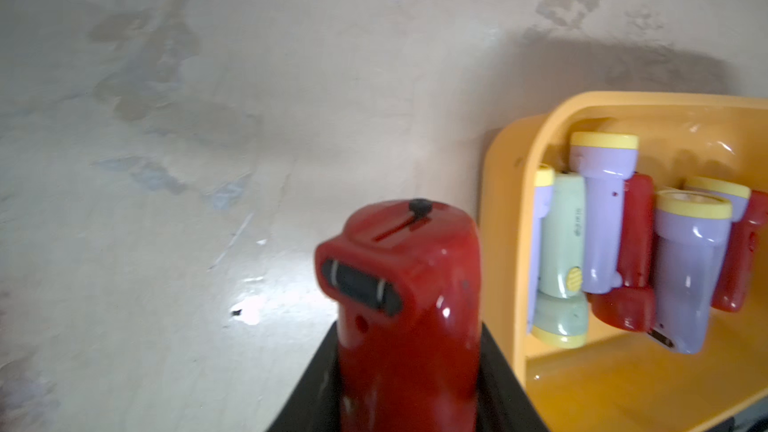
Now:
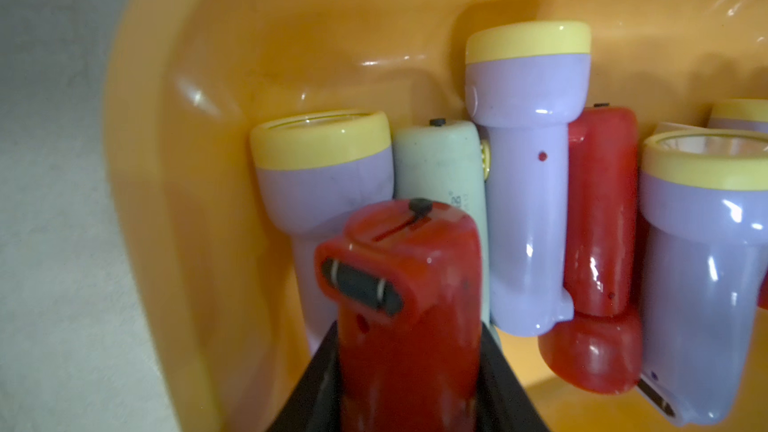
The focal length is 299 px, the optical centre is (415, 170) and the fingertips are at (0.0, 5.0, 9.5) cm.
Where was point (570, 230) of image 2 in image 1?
[622, 237]
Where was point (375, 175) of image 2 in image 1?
[546, 195]
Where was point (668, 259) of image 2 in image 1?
[668, 255]
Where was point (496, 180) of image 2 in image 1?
[591, 204]
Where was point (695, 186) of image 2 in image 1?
[680, 214]
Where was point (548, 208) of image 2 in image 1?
[613, 222]
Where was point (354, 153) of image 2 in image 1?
[540, 183]
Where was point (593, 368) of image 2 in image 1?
[630, 316]
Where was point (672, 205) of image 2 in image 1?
[670, 224]
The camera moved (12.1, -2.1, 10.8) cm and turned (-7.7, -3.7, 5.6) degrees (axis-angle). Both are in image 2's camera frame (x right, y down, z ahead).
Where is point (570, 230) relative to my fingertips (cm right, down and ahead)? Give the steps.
Same point in image 1: (622, 237)
Lens distortion: small
Without the rotation = (622, 237) rotated by (7.7, 3.7, -5.6) degrees = (652, 176)
Disparity in x = 652 − 570 = 82 px
Pixels from centre = 652 − 415 = 237 px
Depth = (focal length × move right − pixels from centre × move ahead) / disparity = (299 × 12.1 − 237 × 10.8) / 82 = (3617.9 − 2559.6) / 82 = 1058.3 / 82 = 12.9 cm
Right of the camera = (x − centre x) × depth / focal length = (570 − 415) × 12.9 / 299 = 6.7 cm
Down from the camera = (y − centre y) × depth / focal length = (230 − 170) × 12.9 / 299 = 2.6 cm
From the fingertips = (right, down, depth) − fingertips = (6.7, 2.6, 12.9) − (0.0, 5.0, 9.5) = (6.7, -2.4, 3.4) cm
Between the fingers? no
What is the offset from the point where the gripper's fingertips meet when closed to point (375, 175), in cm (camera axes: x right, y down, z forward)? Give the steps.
Same point in image 1: (546, 195)
Lens distortion: small
Without the rotation = (546, 195) rotated by (7.7, 3.7, -5.6) degrees = (570, 141)
Disparity in x = 570 − 375 = 195 px
Pixels from centre = 570 − 415 = 155 px
Depth = (focal length × move right − pixels from centre × move ahead) / disparity = (299 × 12.1 − 155 × 10.8) / 195 = (3617.9 − 1674) / 195 = 1943.9 / 195 = 10.0 cm
Right of the camera = (x − centre x) × depth / focal length = (375 − 415) × 10.0 / 299 = -1.3 cm
Down from the camera = (y − centre y) × depth / focal length = (175 − 170) × 10.0 / 299 = 0.2 cm
From the fingertips = (right, down, depth) − fingertips = (-1.3, 0.2, 10.0) − (0.0, 5.0, 9.5) = (-1.3, -4.8, 0.5) cm
Between the fingers? no
